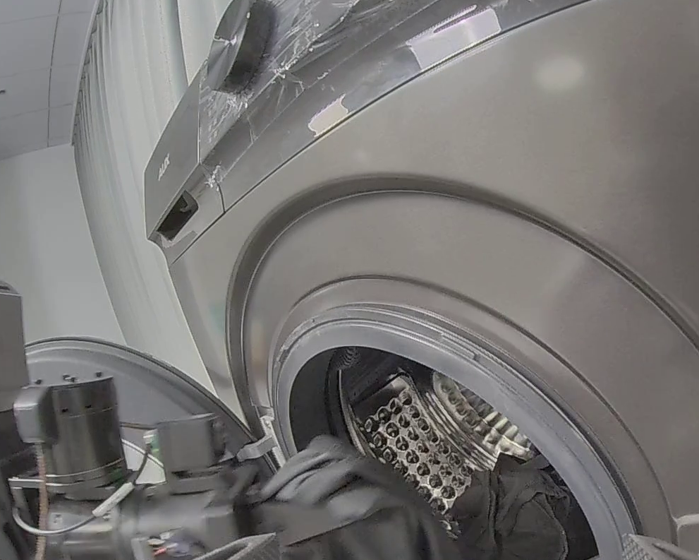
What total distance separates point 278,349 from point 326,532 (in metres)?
0.150

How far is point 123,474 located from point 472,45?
0.901 feet

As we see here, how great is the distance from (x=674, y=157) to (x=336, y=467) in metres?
0.211

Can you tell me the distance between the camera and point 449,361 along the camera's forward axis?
165 millimetres

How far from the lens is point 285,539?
178mm

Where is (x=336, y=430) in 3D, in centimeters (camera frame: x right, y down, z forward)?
(-1.8, 15.8, 37.3)

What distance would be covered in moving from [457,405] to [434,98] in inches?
21.43

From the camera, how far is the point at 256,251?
0.267 metres

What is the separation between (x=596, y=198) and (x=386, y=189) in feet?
0.298

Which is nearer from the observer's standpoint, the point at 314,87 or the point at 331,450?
the point at 314,87

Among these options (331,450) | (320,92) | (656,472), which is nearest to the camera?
(656,472)

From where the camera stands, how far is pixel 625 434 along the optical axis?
0.113 metres

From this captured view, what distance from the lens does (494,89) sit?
0.378 feet

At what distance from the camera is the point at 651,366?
9.8cm

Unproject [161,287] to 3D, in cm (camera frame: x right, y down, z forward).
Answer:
(-97.3, 1.3, 187.8)

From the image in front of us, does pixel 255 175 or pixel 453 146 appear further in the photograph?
pixel 255 175

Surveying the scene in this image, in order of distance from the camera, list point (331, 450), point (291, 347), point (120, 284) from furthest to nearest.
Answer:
point (120, 284)
point (291, 347)
point (331, 450)

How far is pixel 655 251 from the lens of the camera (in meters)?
0.089

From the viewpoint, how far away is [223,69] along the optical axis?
201 millimetres

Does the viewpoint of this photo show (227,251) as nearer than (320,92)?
No

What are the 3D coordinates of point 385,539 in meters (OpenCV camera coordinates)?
(0.015, 0.153, 0.183)

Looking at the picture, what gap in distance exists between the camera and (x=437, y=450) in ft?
1.755

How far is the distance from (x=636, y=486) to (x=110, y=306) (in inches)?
164.73
